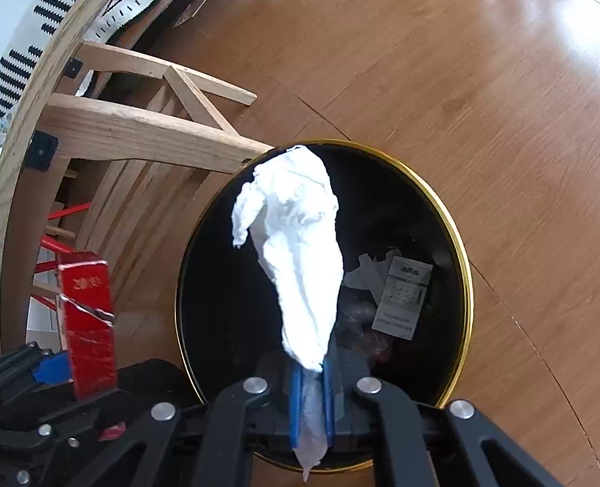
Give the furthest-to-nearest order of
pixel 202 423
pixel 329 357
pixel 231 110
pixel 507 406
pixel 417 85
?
pixel 231 110, pixel 417 85, pixel 507 406, pixel 329 357, pixel 202 423

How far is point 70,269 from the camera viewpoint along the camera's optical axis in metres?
0.10

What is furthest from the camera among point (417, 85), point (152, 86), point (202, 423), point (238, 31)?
point (152, 86)

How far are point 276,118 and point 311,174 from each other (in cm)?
52.6

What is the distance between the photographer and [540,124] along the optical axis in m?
0.31

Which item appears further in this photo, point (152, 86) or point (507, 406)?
point (152, 86)

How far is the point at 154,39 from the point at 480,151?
1678mm

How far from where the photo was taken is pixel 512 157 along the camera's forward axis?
0.33m

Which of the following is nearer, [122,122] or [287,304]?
[287,304]

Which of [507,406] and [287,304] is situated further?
[507,406]

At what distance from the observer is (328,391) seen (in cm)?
7.5

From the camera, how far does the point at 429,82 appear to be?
42.2cm

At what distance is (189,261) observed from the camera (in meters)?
0.26

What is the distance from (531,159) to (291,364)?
0.43 metres

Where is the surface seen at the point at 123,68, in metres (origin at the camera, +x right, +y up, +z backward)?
(-0.314, 0.312, -0.387)

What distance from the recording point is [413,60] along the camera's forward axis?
446 mm

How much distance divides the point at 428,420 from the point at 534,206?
1.255ft

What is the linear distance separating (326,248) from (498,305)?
1.087ft

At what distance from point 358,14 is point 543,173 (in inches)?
21.56

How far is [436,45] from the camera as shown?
42.5cm

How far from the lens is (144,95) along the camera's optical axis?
1095mm

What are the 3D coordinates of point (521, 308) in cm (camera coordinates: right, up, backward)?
(28.1, -8.0, -29.2)

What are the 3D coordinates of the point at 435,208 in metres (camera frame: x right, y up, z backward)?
(0.080, 0.021, -0.161)
